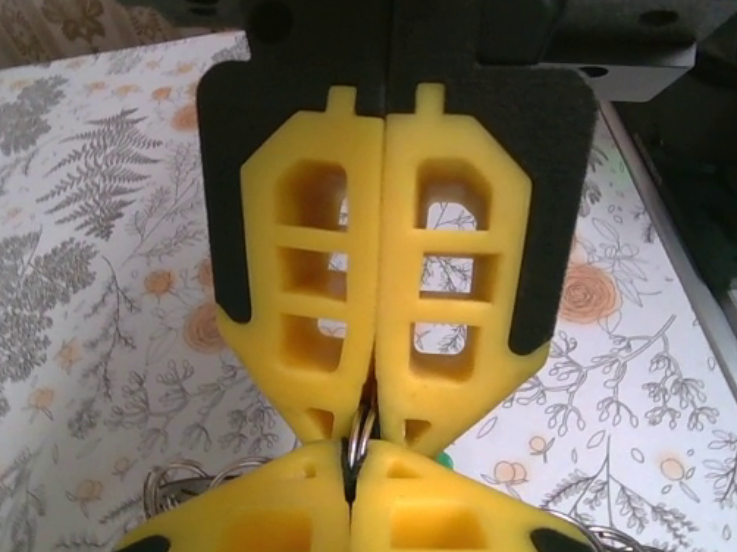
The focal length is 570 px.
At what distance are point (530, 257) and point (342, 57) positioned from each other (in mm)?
38

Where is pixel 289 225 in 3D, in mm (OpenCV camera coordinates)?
(-12, -8, 88)

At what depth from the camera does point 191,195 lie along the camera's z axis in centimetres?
40.2

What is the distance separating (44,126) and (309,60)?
508 mm

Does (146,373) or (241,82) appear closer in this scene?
(241,82)

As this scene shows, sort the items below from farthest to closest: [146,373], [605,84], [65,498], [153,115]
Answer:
[153,115] → [146,373] → [65,498] → [605,84]

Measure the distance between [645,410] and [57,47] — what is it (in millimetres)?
671

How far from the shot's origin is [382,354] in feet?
0.291

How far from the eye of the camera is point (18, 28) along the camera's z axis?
1.961 feet

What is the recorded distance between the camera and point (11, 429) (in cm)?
30.3

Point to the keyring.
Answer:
(358, 439)

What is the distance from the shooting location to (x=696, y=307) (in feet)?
0.978

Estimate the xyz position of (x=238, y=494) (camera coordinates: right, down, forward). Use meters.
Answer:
(-0.017, 0.028, 0.073)

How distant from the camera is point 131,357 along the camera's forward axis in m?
0.323

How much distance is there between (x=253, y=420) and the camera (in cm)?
28.9

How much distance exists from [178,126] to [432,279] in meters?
0.264

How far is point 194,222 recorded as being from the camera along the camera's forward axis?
1.265 feet

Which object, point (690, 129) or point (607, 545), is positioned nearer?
point (607, 545)
